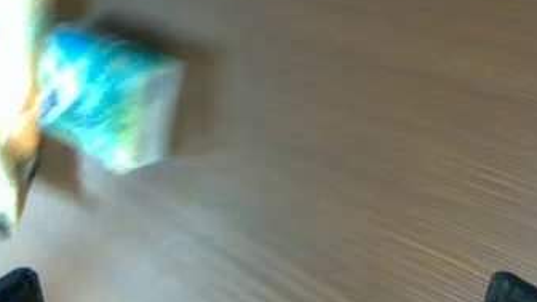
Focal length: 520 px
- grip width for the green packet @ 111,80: 7 cm
